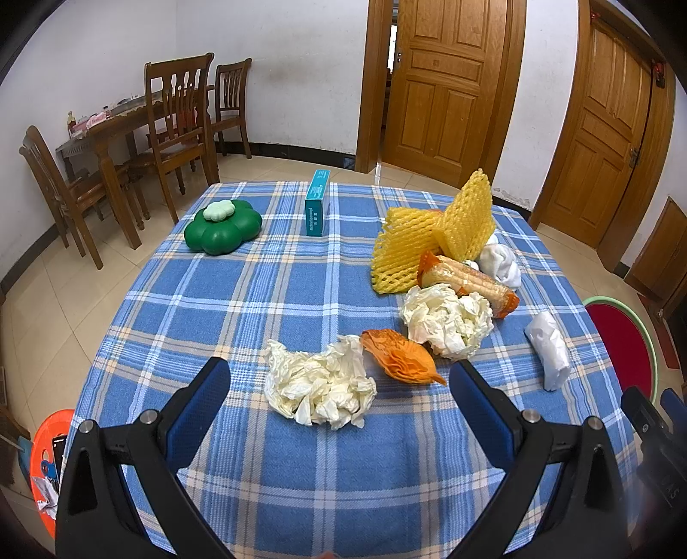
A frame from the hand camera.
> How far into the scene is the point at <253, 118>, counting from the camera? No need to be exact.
About 183 cm.
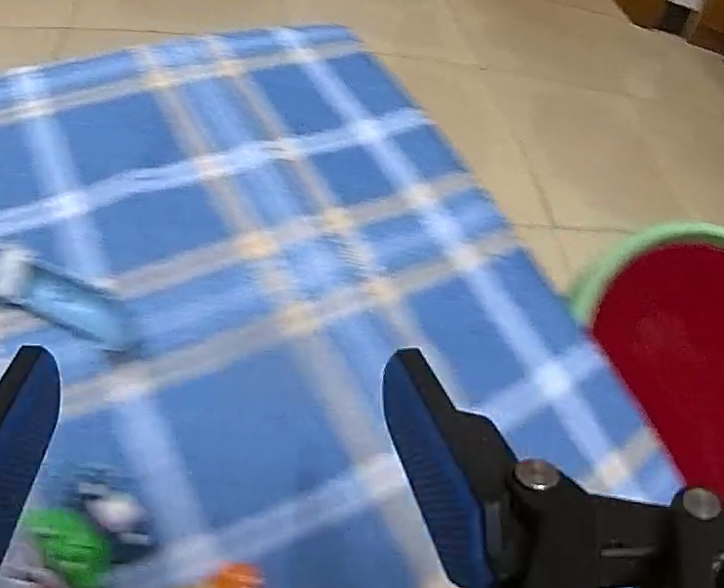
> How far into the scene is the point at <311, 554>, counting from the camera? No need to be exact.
About 18 cm.
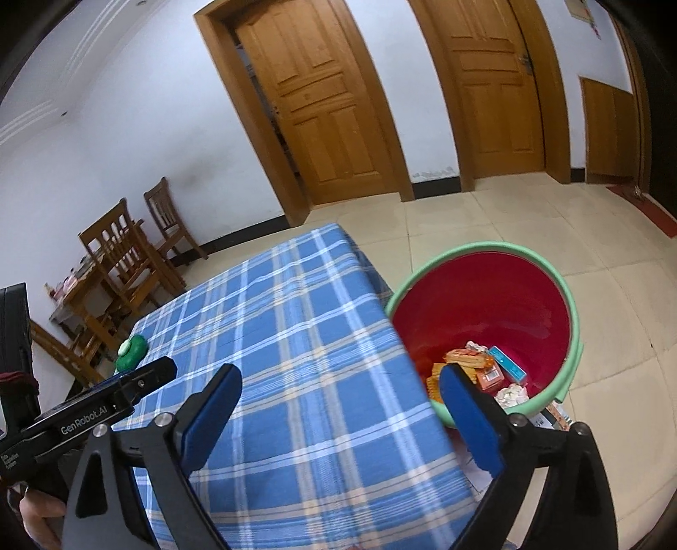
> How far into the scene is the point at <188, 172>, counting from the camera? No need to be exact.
About 175 cm.
